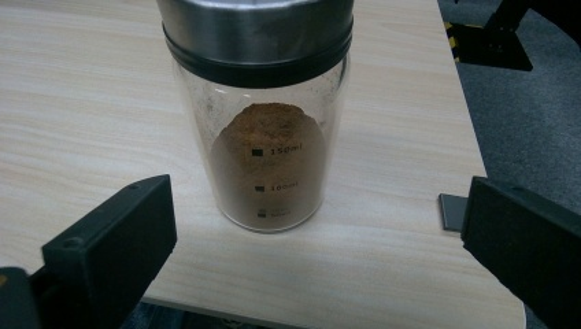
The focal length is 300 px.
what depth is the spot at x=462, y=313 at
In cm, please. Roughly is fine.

About 12cm.

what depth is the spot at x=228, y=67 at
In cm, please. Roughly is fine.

About 7cm.

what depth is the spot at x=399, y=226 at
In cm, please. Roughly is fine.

About 15cm.

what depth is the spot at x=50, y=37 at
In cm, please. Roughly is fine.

About 24cm.

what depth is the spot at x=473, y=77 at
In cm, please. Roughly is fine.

About 123cm.

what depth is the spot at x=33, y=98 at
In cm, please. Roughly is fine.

About 20cm.

